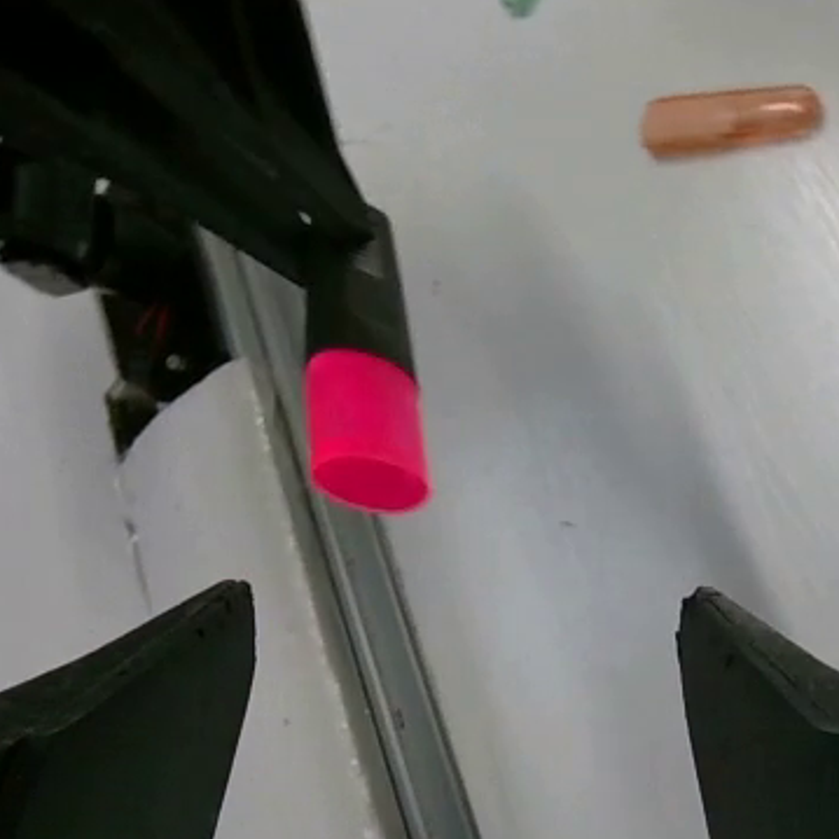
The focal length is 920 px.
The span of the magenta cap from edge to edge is 24 millimeters.
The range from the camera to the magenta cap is 192 millimeters.
